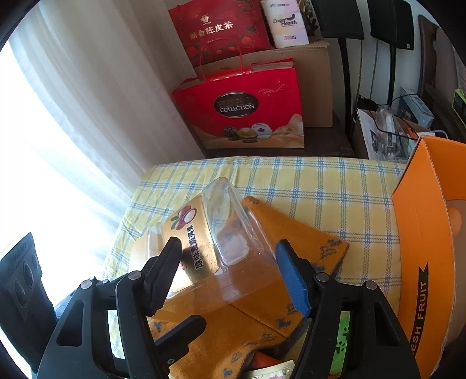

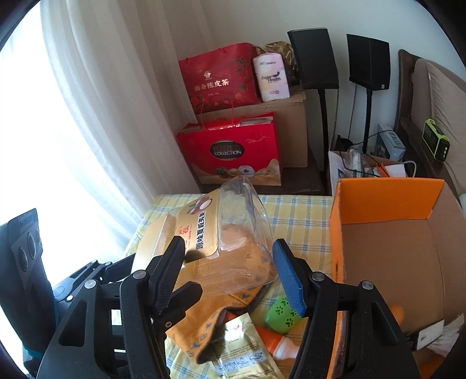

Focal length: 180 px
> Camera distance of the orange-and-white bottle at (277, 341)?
The orange-and-white bottle at (277, 341) appears at a camera distance of 14.6 centimetres.
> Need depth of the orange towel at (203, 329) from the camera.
From the lens, the orange towel at (203, 329) is about 18.1 centimetres away.
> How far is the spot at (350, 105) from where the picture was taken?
The z-distance from the camera to the spot at (350, 105) is 63.4 centimetres.
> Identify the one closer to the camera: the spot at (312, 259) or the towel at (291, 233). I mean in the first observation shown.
Of the spot at (312, 259) and the towel at (291, 233), nearest the camera position is the spot at (312, 259).
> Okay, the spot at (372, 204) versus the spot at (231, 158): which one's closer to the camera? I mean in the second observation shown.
Comparing the spot at (372, 204) with the spot at (231, 158), the nearer to the camera is the spot at (372, 204).
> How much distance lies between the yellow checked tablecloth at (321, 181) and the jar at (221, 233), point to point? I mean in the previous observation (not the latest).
Going straight from the yellow checked tablecloth at (321, 181) to the jar at (221, 233) covers 14.9 centimetres.
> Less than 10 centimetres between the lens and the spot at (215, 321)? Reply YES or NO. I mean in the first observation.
NO
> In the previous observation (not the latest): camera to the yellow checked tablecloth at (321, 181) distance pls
The distance from the camera to the yellow checked tablecloth at (321, 181) is 19.5 centimetres.
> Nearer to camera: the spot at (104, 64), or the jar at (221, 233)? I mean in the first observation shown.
Between the spot at (104, 64) and the jar at (221, 233), the lens is nearest to the jar at (221, 233).
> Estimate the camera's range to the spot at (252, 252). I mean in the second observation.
Along the camera's viewing axis, the spot at (252, 252) is 10.2 centimetres out.
